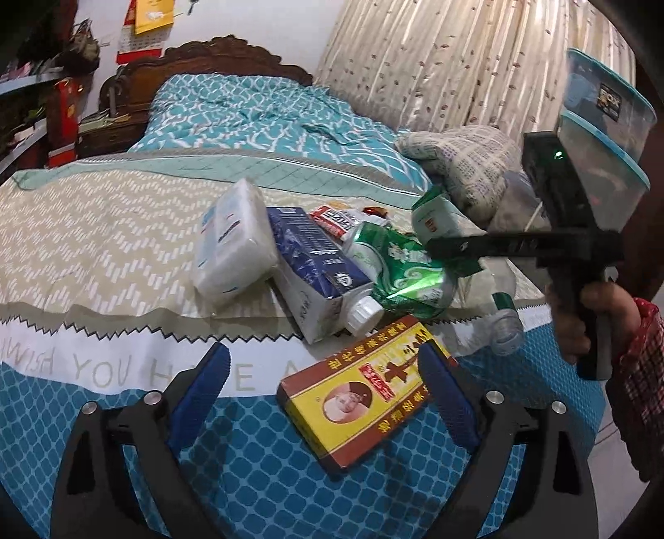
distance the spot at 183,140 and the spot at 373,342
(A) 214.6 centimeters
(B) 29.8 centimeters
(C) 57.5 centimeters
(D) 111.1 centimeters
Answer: (C)
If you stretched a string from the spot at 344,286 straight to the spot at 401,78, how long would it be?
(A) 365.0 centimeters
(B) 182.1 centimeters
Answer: (B)
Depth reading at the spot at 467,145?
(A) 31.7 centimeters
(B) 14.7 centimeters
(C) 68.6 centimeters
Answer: (C)
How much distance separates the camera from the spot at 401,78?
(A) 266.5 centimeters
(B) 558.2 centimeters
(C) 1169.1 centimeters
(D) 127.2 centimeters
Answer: (D)
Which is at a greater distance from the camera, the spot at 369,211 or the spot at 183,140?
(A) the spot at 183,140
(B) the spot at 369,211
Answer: (A)
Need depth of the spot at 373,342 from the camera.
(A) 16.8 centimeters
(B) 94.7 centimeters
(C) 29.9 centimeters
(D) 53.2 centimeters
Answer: (A)
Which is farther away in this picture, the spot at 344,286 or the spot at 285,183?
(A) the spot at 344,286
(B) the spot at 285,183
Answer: (B)
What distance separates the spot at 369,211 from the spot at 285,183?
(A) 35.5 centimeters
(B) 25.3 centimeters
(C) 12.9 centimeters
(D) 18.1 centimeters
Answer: (D)
